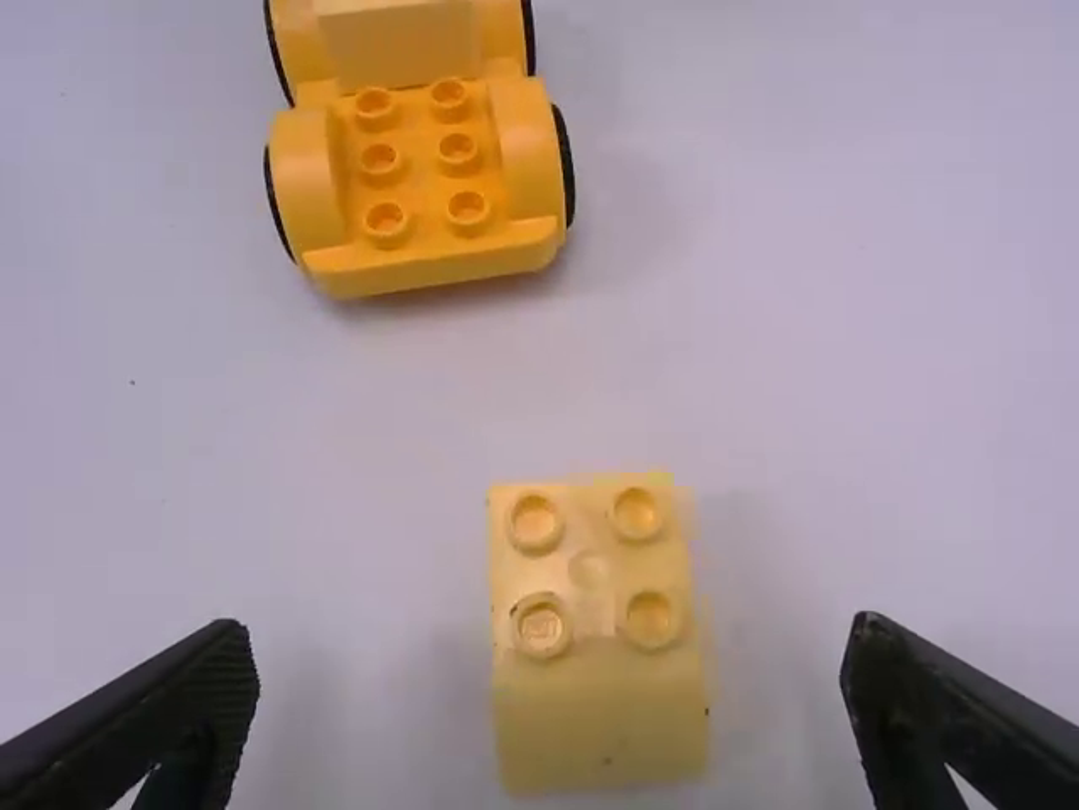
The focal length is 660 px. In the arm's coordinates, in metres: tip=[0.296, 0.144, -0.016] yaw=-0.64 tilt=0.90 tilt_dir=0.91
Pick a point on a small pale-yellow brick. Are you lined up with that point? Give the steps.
Small pale-yellow brick: pixel (599, 633)
Going straight down, the gripper lands at: (546, 655)
Error right in the image ~ 0.008 m
Error up in the image ~ 0.003 m
Image right, in the arm's axes = (cos(yaw), sin(yaw)) = (cos(-0.64), sin(-0.64)) = (0.802, -0.597)
Image up, in the arm's axes = (-sin(yaw), cos(yaw)) = (0.597, 0.802)
Move = error right * image right + error up * image up = 0.008 * (0.802, -0.597) + 0.003 * (0.597, 0.802) = (0.008, -0.002) m
New position = tip + move = (0.296, 0.144) + (0.008, -0.002) = (0.304, 0.142) m
Length of the move = sqrt(0.008**2 + (-0.002)**2) = 0.008 m
Lined up (within 0.02 m)? 0.008 < 0.02, so yes
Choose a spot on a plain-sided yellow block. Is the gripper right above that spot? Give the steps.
Plain-sided yellow block: pixel (400, 37)
Going straight down, the gripper lands at: (546, 655)
Error right in the image ~ -0.029 m
Error up in the image ~ 0.119 m
Image right, in the arm's axes = (cos(yaw), sin(yaw)) = (cos(-0.64), sin(-0.64)) = (0.802, -0.597)
Image up, in the arm's axes = (-sin(yaw), cos(yaw)) = (0.597, 0.802)
Move = error right * image right + error up * image up = -0.029 * (0.802, -0.597) + 0.119 * (0.597, 0.802) = (0.048, 0.113) m
New position = tip + move = (0.296, 0.144) + (0.048, 0.113) = (0.344, 0.257) m
Length of the move = sqrt(0.048**2 + 0.113**2) = 0.123 m
Lined up (within 0.02 m)? 0.123 >= 0.02, so no
